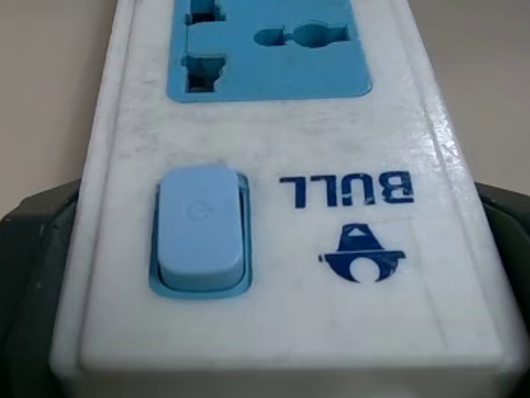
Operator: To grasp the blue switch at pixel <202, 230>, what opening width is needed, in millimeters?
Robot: 11 millimeters
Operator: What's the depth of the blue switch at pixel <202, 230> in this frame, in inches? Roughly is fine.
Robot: 3 inches
